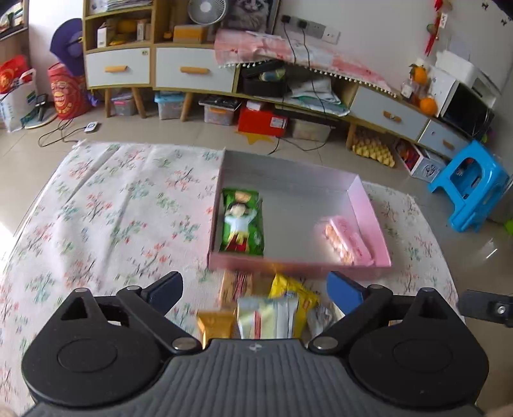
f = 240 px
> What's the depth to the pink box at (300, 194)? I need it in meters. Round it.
I'd say 0.40 m.
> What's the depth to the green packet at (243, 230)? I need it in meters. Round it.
I'd say 0.27 m.
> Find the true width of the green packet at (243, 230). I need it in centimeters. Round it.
My estimate is 5 cm.
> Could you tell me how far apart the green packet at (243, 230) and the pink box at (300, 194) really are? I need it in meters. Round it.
I get 0.16 m.
